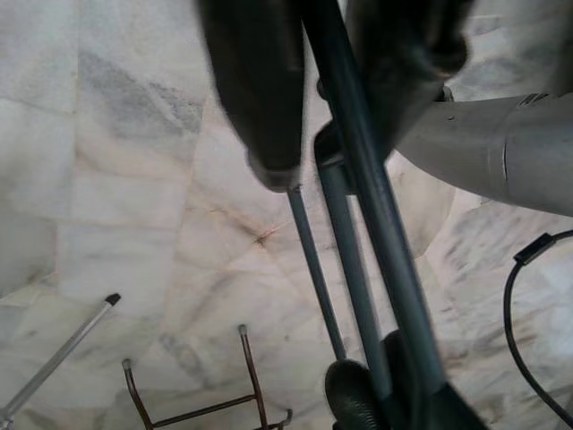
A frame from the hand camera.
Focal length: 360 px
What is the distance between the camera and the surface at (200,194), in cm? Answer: 87.3 centimetres
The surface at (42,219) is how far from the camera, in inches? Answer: 33.4 inches
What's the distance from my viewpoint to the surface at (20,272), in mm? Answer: 916 millimetres
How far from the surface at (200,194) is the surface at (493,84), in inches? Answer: 30.9 inches
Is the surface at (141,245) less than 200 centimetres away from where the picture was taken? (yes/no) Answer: yes
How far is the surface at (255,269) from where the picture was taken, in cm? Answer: 103.5 centimetres
